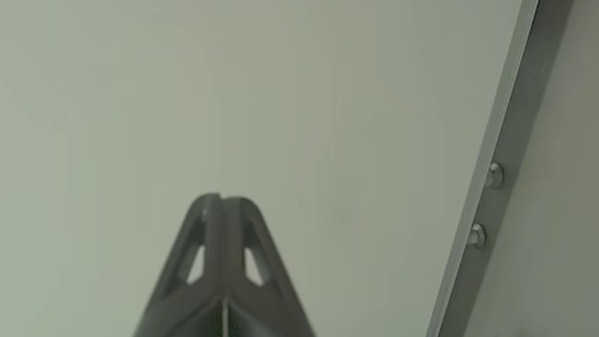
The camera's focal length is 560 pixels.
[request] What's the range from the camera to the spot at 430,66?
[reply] 69.5 centimetres
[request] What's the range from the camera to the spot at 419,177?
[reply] 76.9 centimetres
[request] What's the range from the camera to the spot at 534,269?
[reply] 79.7 centimetres
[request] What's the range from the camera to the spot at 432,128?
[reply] 73.7 centimetres
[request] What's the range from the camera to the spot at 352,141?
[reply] 72.2 centimetres
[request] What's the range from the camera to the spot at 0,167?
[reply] 62.8 centimetres
